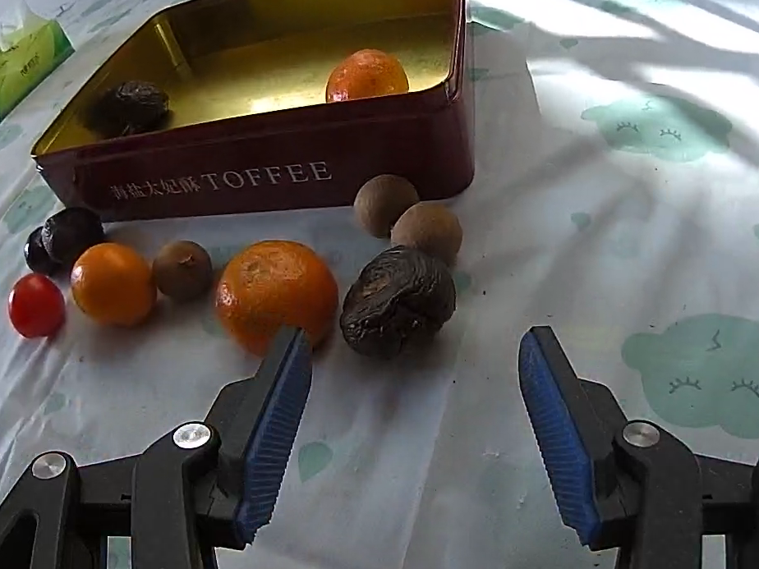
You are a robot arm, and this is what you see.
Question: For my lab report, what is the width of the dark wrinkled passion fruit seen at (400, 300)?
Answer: About 37 millimetres.

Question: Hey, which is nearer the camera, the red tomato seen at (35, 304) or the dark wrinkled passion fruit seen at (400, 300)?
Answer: The dark wrinkled passion fruit, it seems.

